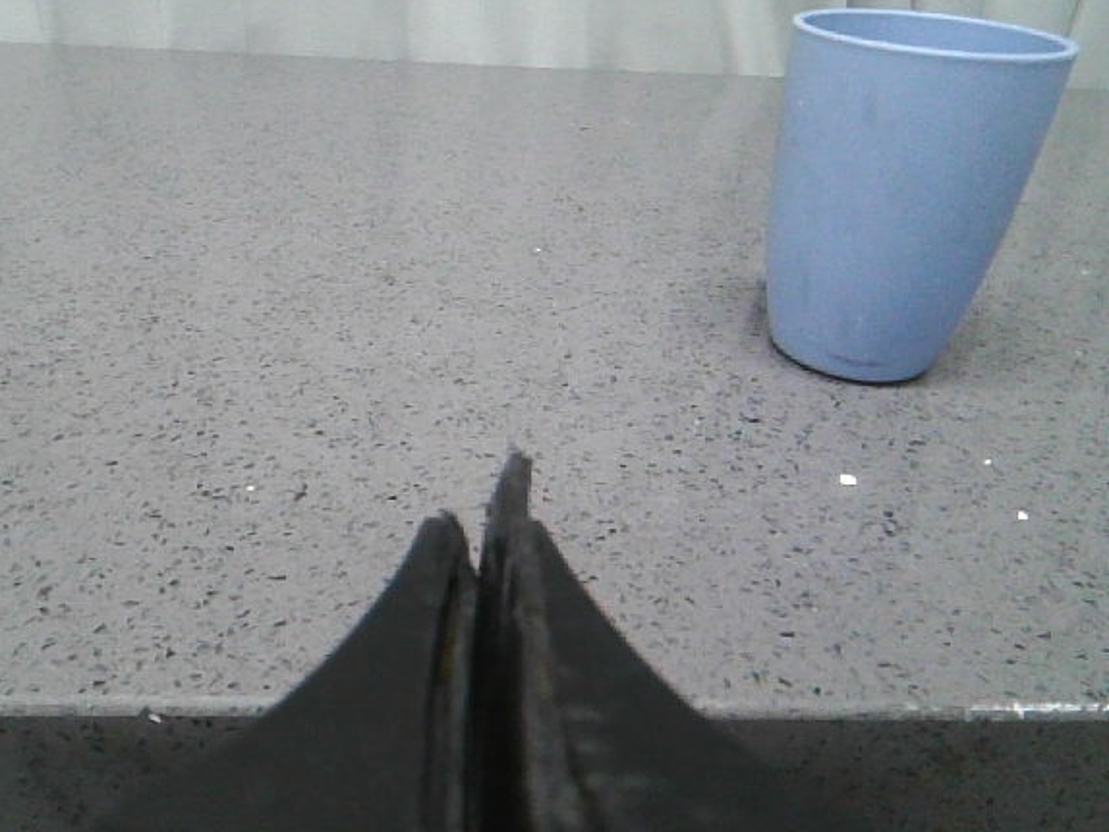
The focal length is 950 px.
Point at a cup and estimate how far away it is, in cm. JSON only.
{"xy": [918, 114], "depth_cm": 25.6}
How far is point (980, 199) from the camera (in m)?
0.269
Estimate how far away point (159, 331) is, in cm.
31.9
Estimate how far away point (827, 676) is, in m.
0.197
